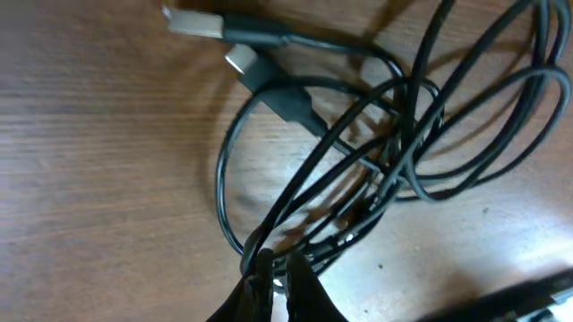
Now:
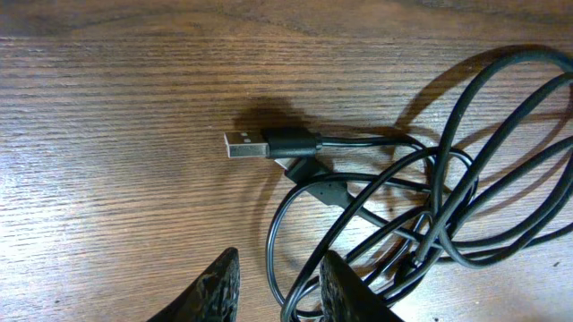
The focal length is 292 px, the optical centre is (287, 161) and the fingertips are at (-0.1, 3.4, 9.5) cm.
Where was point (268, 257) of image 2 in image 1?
[217, 192]
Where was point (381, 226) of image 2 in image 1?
[347, 154]
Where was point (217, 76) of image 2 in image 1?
out of view
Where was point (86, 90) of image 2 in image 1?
out of view
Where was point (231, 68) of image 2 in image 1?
out of view
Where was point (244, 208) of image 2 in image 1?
[192, 121]
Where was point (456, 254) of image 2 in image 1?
[418, 186]
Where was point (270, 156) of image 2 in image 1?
[225, 40]
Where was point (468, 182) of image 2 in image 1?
[435, 110]
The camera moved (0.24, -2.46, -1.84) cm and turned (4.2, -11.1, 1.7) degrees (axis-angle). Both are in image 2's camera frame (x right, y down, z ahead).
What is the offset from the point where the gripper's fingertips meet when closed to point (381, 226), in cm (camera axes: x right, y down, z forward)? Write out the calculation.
Same point in image 1: (347, 154)
Lens distortion: small
With the camera's turn undone = (347, 154) rotated by (-4.2, 11.1, -1.7) degrees = (409, 173)
Parallax in y = 173 - 226 = -53 px
Pixels from centre = 173 - 161 = 12 px
Depth = (focal length * move down - pixels from centre * move ahead) / parallax = (292 * (-2.46) - 12 * (-1.84)) / (-53) = (-718.32 - (-22.08)) / (-53) = -696.24 / (-53) = 13.1 cm
Right of the camera = (x - centre x) * depth / focal length = (381 - 287) * 13.1 / 292 = 4.2 cm
Down from the camera = (y - centre y) * depth / focal length = (226 - 161) * 13.1 / 292 = 2.9 cm
Offset = (right, down, depth) - fingertips = (4.2, 2.9, 13.1) - (-0.1, 3.4, 9.5) = (4.3, -0.5, 3.6) cm
Would closing now pinch that exact spot? no
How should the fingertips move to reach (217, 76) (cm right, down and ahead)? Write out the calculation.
Same point in image 1: out of view, so can't triangulate
Estimated depth ≈ 9.2 cm
Right of the camera = (x - centre x) * depth / focal length = (217 - 287) * 9.2 / 292 = -2.2 cm
Down from the camera = (y - centre y) * depth / focal length = (76 - 161) * 9.2 / 292 = -2.7 cm
Offset = (right, down, depth) - fingertips = (-2.2, -2.7, 9.2) - (-0.1, 3.4, 9.5) = (-2.1, -6.1, -0.3) cm
Would closing now pinch that exact spot? no
